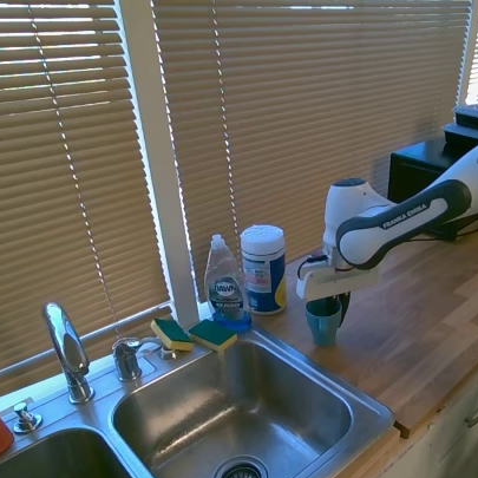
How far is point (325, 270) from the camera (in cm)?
100.4
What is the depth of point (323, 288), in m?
1.026
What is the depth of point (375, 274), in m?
1.079
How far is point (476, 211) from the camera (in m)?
0.776
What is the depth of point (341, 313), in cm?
109.7
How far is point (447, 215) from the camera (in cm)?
76.3
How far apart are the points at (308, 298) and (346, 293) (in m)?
0.104
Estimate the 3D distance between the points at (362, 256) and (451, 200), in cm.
18.1
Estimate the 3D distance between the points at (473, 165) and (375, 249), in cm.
20.8
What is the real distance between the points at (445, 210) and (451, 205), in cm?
1.2
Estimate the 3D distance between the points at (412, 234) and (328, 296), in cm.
30.7
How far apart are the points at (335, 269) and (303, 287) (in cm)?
7.9
